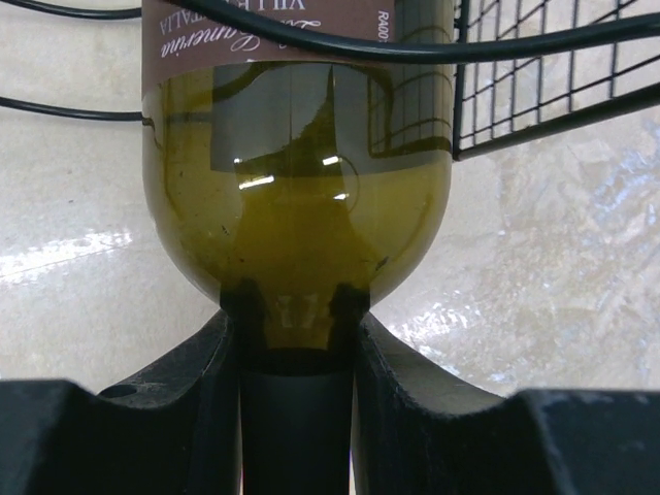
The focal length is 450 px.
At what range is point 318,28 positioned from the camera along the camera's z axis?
0.285 ft

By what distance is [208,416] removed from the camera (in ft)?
0.250

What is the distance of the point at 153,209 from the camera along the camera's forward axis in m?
0.108

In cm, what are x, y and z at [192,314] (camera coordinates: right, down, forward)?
(-5.7, 2.8, 18.3)

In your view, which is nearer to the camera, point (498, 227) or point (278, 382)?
point (278, 382)

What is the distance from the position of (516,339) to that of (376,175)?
144mm

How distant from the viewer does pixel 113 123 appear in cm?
17.1

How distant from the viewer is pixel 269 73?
0.086 meters

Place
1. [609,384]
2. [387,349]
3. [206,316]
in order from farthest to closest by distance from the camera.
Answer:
1. [609,384]
2. [206,316]
3. [387,349]

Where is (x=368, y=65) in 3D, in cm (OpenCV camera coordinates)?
(0.7, -3.6, 8.9)

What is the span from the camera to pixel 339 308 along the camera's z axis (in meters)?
0.106

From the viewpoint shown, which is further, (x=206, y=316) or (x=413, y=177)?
(x=206, y=316)

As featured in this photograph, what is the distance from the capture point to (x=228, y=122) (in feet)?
0.293

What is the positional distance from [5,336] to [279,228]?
151 mm

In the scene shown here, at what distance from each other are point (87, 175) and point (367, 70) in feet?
0.434

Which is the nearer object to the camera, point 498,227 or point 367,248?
point 367,248

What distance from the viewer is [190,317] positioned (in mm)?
182

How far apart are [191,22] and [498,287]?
0.540 ft

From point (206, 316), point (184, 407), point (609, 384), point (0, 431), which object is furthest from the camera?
point (609, 384)

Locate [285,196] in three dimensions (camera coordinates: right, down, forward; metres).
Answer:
(-0.009, -0.010, 0.091)

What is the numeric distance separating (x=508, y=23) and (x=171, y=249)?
0.553ft

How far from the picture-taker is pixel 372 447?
0.088 metres

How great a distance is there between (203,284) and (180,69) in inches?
1.93
